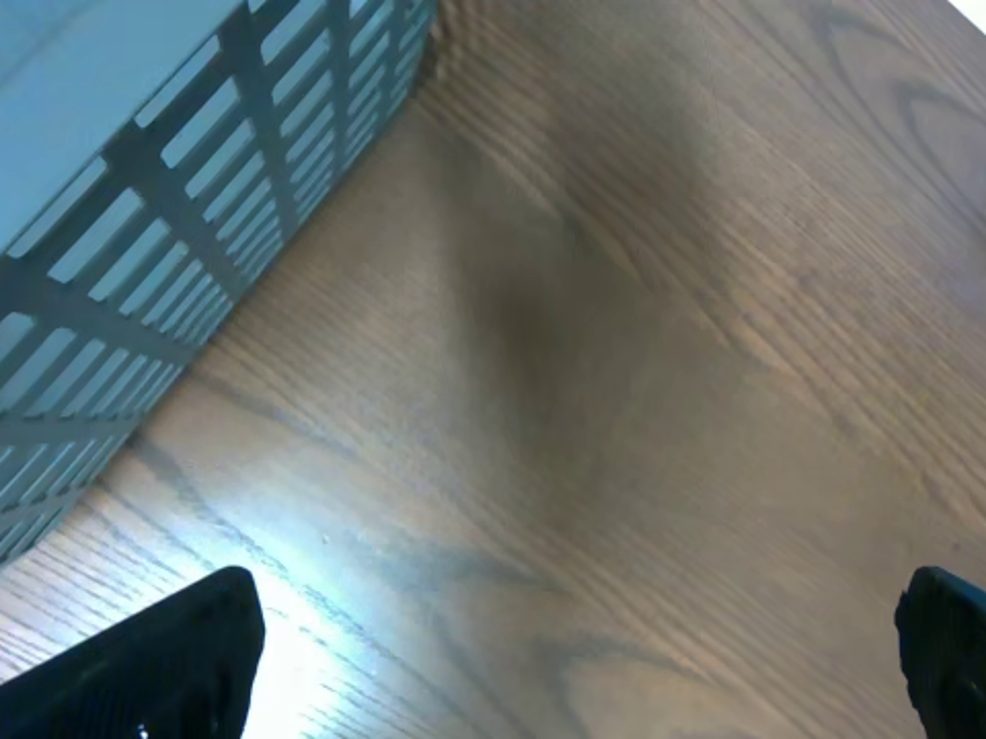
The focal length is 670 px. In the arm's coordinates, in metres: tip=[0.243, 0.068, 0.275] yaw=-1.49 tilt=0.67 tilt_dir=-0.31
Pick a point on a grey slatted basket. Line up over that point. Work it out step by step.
Grey slatted basket: at (56, 349)
Where the gripper would land: (420, 507)
Offset right in the picture ≈ -0.114 m
Offset up in the picture ≈ 0.051 m
Picture right, in the arm's axes = (cos(yaw), sin(yaw)) = (cos(-1.49), sin(-1.49)) = (0.081, -0.997)
Picture up, in the arm's axes = (-sin(yaw), cos(yaw)) = (0.997, 0.081)
Move = offset right × picture right + offset up × picture up = -0.114 × (0.081, -0.997) + 0.051 × (0.997, 0.081) = (0.042, 0.118) m
New position = tip + move = (0.243, 0.068) + (0.042, 0.118) = (0.285, 0.186) m
Length of the move = √(0.042² + 0.118²) = 0.125 m
Lined up before the move (within 0.02 m)? 0.125 ≥ 0.02, so no
